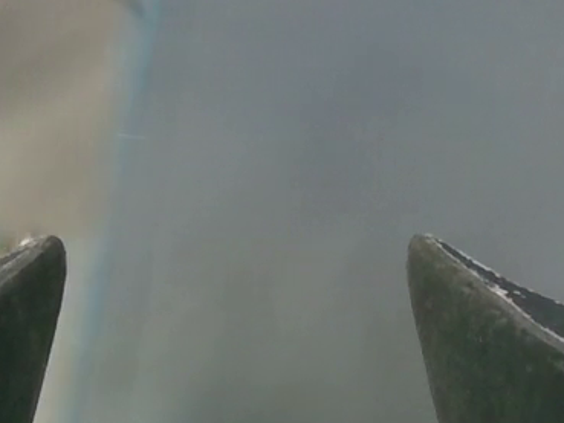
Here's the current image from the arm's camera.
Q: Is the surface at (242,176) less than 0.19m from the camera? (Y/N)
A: N
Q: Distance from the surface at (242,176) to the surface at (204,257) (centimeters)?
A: Around 3.7cm
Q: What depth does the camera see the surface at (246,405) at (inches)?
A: Around 8.0in
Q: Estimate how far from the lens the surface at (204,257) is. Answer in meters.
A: Around 0.228m
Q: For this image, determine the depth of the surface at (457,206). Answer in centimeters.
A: Around 23.3cm
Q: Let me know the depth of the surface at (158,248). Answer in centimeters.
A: Around 23.0cm
